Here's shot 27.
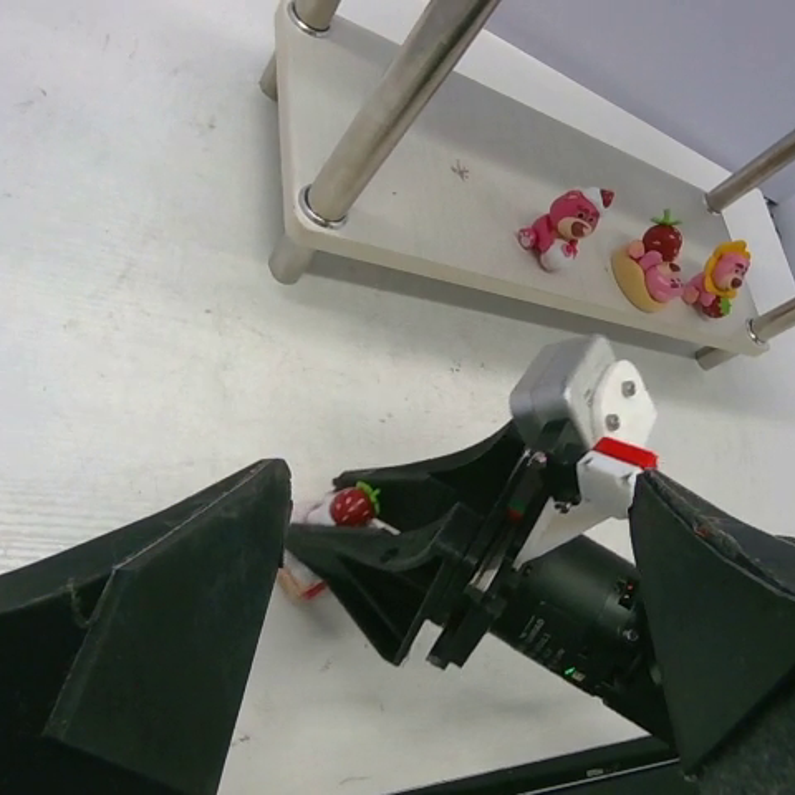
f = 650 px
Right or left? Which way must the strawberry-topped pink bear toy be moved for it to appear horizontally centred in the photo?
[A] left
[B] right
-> [A] left
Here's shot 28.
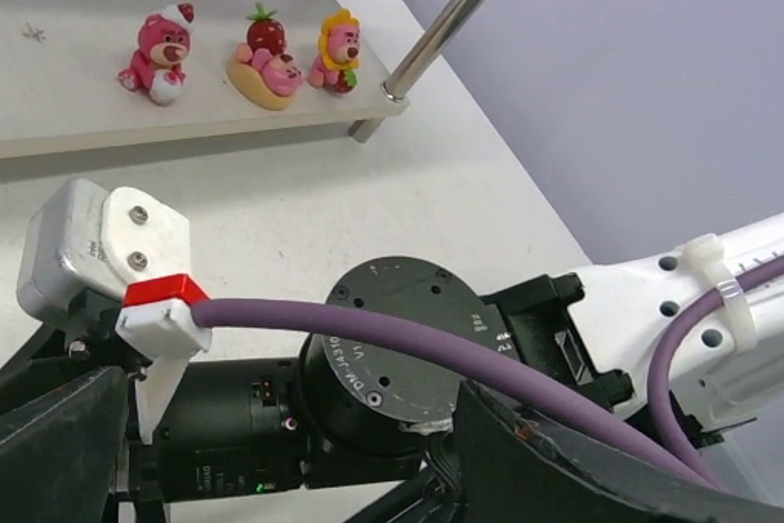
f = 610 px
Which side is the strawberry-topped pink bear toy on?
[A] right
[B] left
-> [B] left
